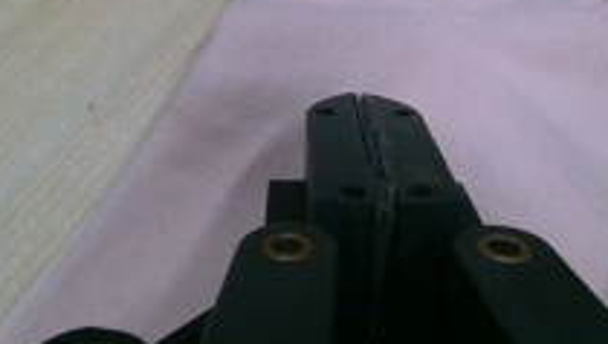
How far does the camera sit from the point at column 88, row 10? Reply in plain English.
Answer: The estimated depth of the point at column 88, row 10 from the camera is 12.5 centimeters.
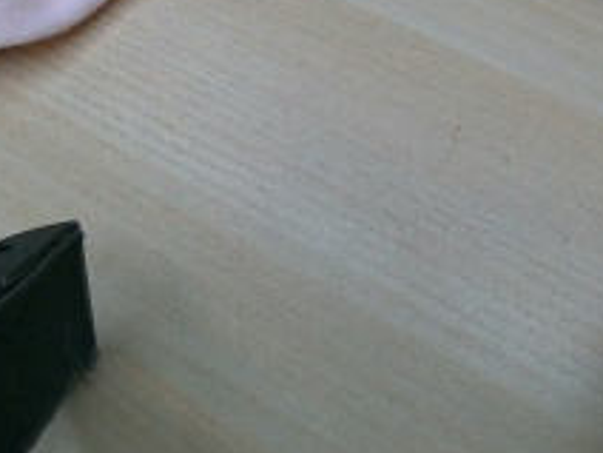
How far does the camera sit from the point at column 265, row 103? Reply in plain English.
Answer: The estimated depth of the point at column 265, row 103 from the camera is 11.8 centimeters.
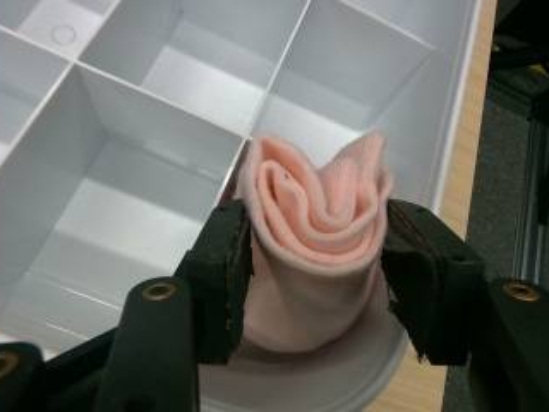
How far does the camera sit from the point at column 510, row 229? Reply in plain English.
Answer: The estimated depth of the point at column 510, row 229 from the camera is 94.2 centimeters.
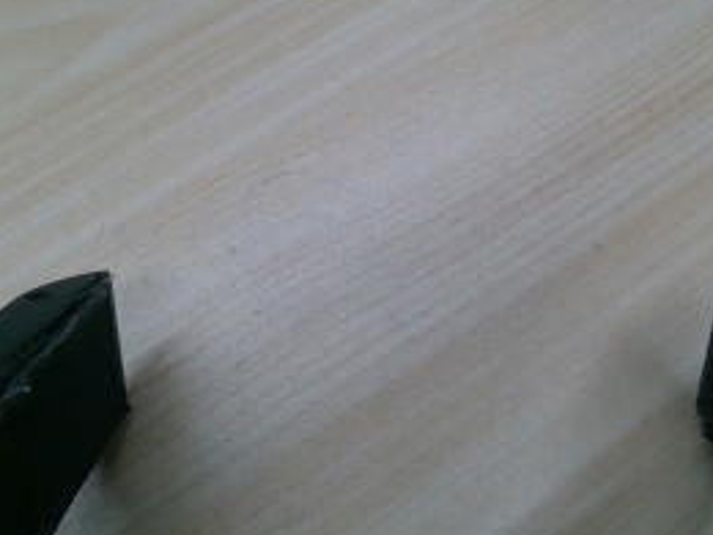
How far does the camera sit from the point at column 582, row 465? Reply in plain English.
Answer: The estimated depth of the point at column 582, row 465 from the camera is 9.3 centimeters.
